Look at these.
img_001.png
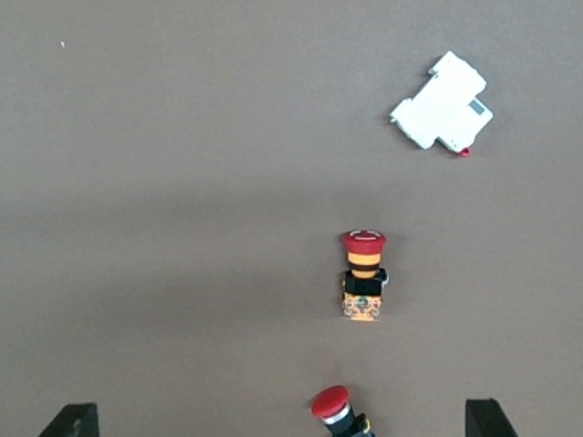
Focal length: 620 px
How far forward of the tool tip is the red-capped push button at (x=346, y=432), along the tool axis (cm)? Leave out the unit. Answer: 38.9
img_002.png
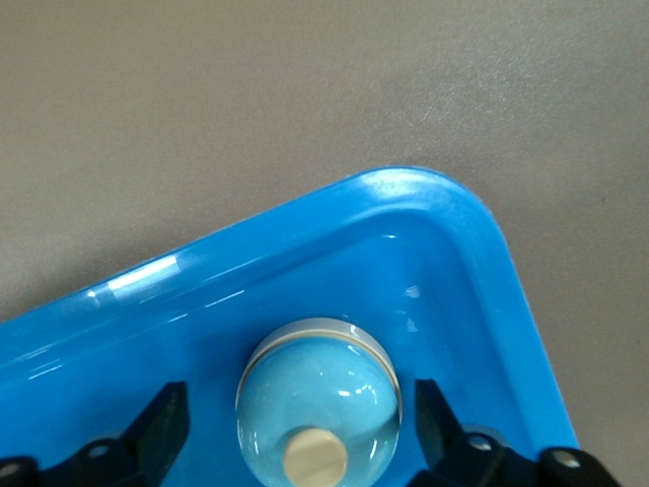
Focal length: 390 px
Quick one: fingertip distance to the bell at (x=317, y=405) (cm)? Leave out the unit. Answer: 4.2
